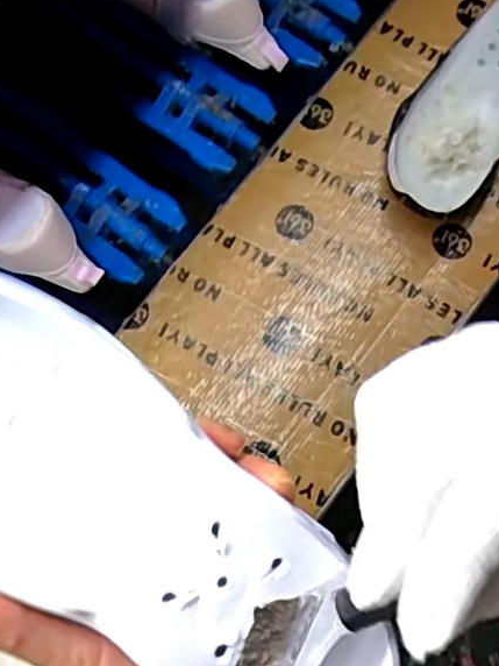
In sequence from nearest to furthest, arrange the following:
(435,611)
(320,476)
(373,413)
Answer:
(435,611)
(373,413)
(320,476)

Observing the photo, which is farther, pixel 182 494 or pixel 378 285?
pixel 378 285

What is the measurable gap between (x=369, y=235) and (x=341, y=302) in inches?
2.55

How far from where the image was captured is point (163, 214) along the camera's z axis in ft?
2.254

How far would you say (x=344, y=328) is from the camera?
23.82 inches

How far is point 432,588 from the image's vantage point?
0.217 meters

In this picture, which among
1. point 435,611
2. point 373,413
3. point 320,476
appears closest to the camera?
point 435,611

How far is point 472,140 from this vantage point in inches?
23.70

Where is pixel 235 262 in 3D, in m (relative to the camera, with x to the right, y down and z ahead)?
(-0.012, -0.062, 0.627)

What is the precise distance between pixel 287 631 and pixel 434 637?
69 millimetres

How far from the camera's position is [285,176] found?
0.636 metres

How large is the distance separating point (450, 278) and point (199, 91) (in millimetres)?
303

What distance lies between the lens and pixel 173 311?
62.6cm

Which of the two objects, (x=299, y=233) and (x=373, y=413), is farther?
(x=299, y=233)

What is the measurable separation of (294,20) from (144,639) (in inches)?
23.80

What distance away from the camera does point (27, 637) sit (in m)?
0.240

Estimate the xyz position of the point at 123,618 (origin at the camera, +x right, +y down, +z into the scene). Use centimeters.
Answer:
(-4.3, 9.8, 25.3)

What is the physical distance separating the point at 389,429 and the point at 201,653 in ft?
0.362

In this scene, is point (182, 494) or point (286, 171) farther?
point (286, 171)

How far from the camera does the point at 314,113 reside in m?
0.642

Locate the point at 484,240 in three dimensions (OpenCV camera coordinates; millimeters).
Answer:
(205, -81, 609)

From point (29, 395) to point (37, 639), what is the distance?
80 mm

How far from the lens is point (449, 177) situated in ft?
1.958
